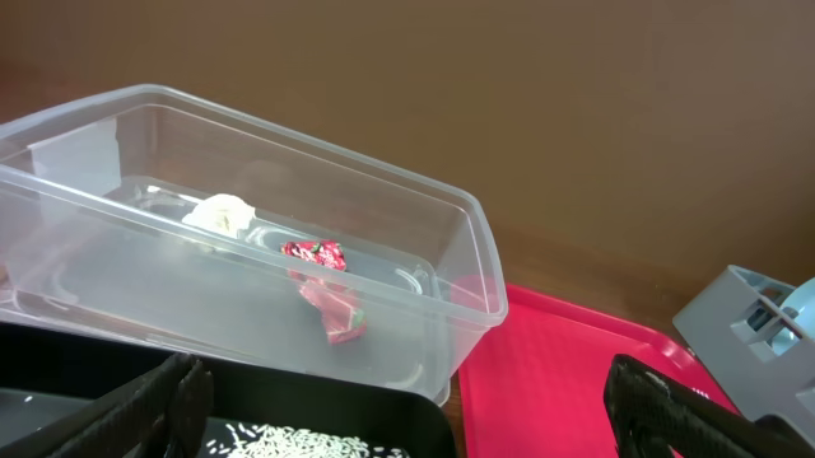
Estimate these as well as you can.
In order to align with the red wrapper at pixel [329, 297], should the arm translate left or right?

left

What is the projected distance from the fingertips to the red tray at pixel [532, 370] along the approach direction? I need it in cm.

20.8

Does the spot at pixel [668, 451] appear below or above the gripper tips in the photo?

below

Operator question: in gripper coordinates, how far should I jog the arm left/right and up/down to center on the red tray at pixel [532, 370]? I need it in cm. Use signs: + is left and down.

[-11.3, 20.6]

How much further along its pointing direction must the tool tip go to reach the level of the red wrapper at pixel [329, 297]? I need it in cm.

12.6

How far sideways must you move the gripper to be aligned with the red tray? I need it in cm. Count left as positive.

-11.3

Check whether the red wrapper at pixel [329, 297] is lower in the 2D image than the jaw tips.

no

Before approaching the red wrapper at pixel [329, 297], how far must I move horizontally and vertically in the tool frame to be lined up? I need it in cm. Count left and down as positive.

[4.5, 6.7]

